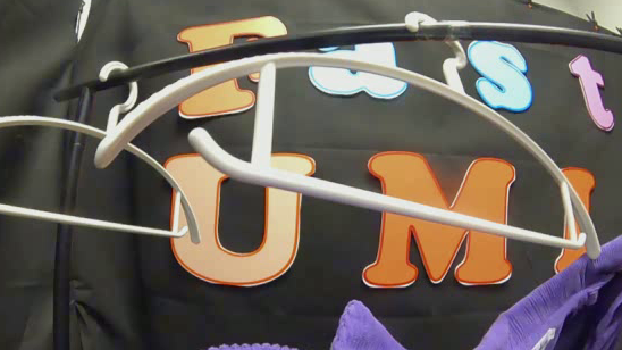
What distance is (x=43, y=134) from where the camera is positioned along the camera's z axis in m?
0.642

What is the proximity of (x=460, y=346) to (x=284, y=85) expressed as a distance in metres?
0.776

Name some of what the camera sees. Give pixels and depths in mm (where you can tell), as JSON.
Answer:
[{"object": "white hangers", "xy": [265, 124]}, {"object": "black rail", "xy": [405, 34], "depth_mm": 255}]

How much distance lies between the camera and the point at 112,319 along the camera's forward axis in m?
0.677

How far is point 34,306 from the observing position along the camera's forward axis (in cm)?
51.2

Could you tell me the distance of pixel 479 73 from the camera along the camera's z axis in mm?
864

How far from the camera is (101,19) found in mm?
814

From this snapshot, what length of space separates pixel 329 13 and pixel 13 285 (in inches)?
39.61

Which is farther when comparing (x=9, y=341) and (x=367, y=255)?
(x=367, y=255)

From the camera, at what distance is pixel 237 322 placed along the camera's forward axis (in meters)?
0.702

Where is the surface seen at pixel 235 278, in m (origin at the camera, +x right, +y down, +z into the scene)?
(-0.152, 0.247, 0.718)

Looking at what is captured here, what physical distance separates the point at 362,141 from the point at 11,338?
0.841 metres

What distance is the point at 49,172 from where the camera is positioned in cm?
64.8

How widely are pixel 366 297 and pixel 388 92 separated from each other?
509 mm

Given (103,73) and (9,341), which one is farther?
(9,341)

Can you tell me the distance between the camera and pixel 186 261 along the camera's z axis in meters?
0.722

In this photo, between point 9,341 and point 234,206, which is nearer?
point 9,341

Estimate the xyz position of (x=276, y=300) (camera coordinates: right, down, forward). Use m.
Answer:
(-0.064, 0.296, 0.714)
